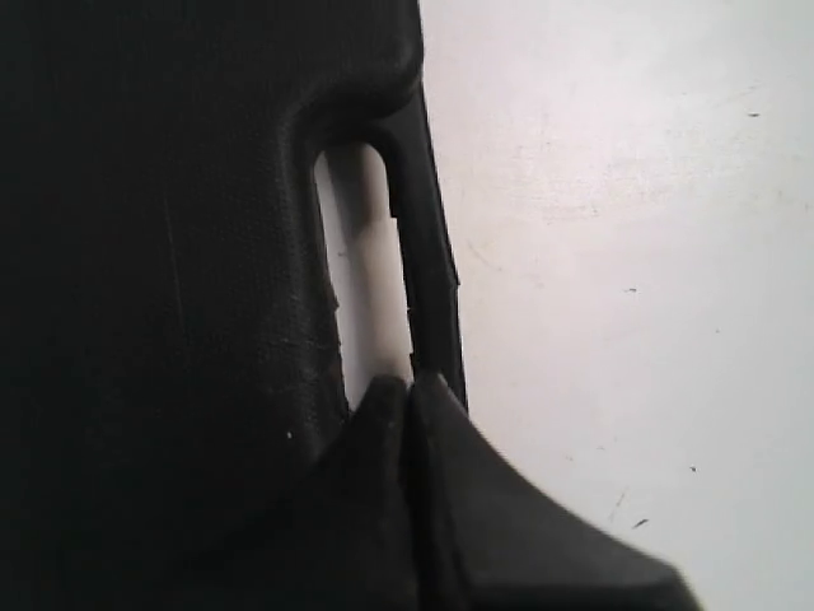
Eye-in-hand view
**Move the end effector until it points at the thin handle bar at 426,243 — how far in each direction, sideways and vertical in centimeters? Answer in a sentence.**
Jog 0.4 centimetres to the right and 1.9 centimetres up.

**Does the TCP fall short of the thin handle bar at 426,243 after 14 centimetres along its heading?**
no

